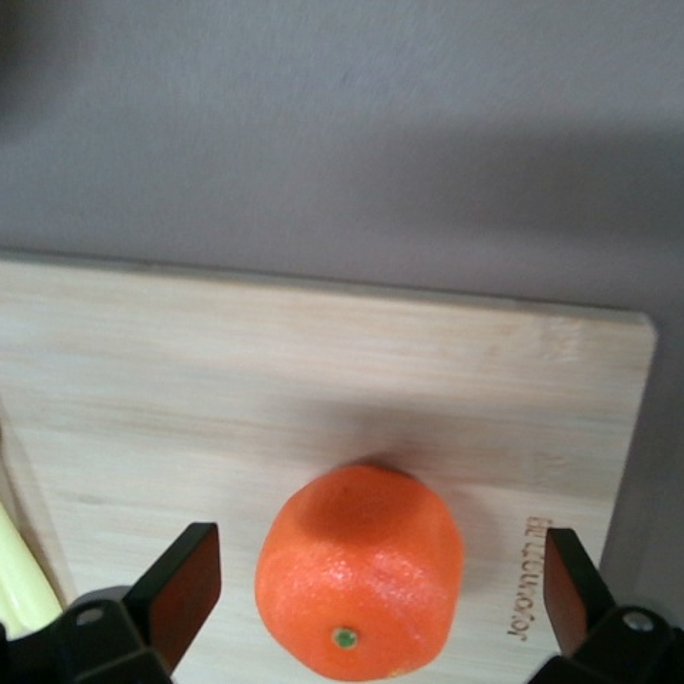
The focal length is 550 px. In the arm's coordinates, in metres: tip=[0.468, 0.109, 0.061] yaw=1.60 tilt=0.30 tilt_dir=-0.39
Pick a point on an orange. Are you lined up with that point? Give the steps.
Orange: pixel (362, 569)
Going straight down, the gripper lands at: (395, 508)
Error right in the picture ≈ -0.007 m
Error up in the picture ≈ -0.011 m
Picture right, in the arm's axes = (cos(yaw), sin(yaw)) = (cos(1.60), sin(1.60)) = (-0.029, 1.000)
Picture up, in the arm's axes = (-sin(yaw), cos(yaw)) = (-1.000, -0.029)
Move = error right × picture right + error up × picture up = -0.007 × (-0.029, 1.000) + (-0.011) × (-1.000, -0.029) = (0.011, -0.007) m
New position = tip + move = (0.468, 0.109) + (0.011, -0.007) = (0.479, 0.102) m
Length of the move = √(0.011² + (-0.007)²) = 0.013 m
Lined up (within 0.02 m)? 0.013 < 0.02, so yes
